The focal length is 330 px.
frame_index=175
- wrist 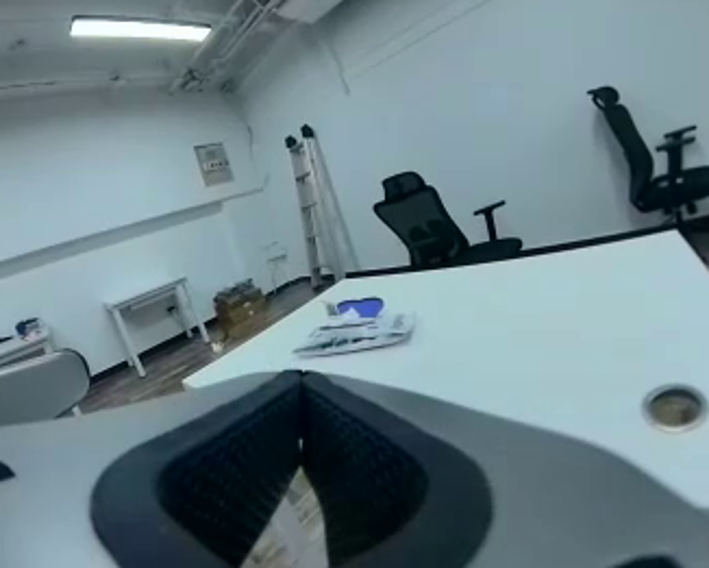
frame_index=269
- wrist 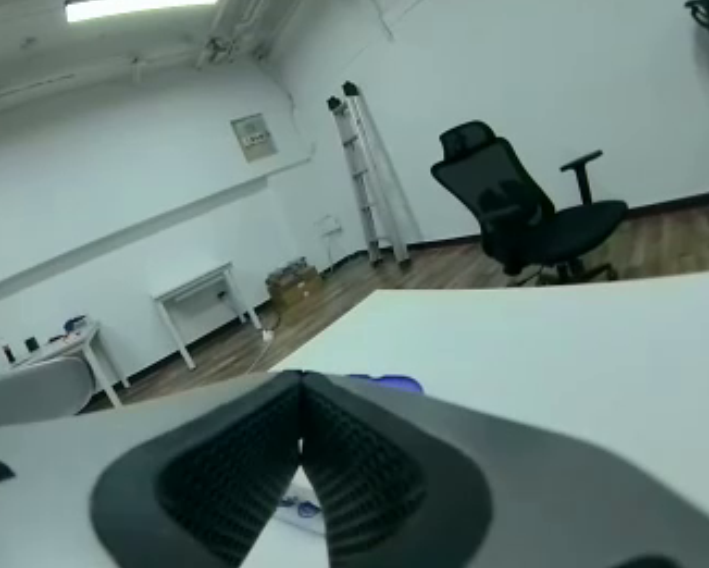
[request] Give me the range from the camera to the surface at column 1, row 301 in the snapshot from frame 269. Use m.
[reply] Around 2.00 m.
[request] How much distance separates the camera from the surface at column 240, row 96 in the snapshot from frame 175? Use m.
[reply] The surface at column 240, row 96 in the snapshot from frame 175 sits about 3.75 m away.
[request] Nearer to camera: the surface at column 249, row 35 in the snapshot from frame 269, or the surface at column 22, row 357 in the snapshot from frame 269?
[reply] The surface at column 22, row 357 in the snapshot from frame 269.
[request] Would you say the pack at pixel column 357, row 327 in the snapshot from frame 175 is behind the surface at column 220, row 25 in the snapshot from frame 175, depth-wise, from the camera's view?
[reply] no
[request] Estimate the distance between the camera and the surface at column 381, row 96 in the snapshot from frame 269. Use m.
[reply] Depth: 2.70 m.
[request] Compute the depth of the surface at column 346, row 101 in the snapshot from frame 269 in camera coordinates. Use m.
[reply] The depth is 2.84 m.
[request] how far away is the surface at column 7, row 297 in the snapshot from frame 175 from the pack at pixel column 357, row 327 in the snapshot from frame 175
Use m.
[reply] Best guess: 3.42 m.
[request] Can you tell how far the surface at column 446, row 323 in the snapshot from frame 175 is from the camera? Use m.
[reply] It's about 0.58 m away.
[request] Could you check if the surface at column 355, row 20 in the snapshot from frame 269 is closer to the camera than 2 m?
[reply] no
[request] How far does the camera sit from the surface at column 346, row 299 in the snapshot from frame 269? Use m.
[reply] 2.98 m or so.
